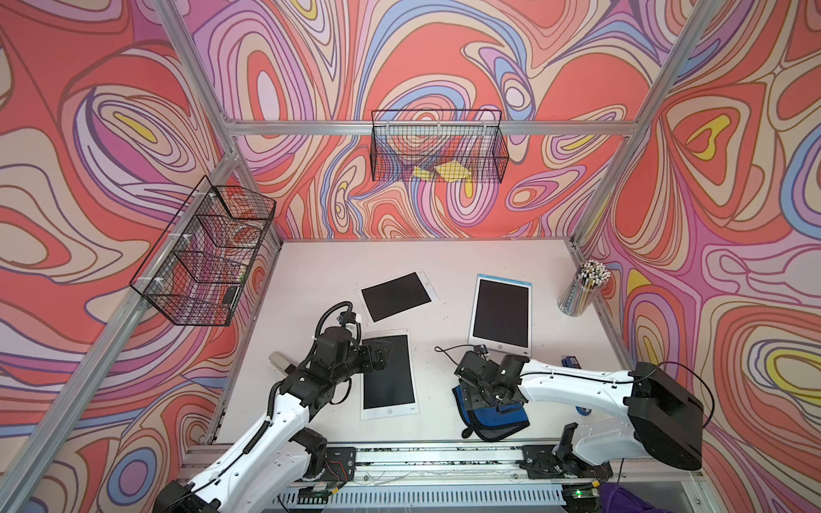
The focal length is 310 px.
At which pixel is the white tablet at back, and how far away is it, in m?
(402, 294), 1.073 m
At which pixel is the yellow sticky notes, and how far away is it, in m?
(451, 171), 0.930 m
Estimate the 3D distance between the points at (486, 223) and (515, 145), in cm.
31.0
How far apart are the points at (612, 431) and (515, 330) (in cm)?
43.7
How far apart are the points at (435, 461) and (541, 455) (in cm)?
26.0
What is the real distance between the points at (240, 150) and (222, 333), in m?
0.56
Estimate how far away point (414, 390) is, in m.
0.86
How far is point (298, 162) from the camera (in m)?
1.02
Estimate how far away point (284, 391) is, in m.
0.56
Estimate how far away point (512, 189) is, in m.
1.11
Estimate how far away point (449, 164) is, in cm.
91.2
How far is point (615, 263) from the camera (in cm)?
103.4
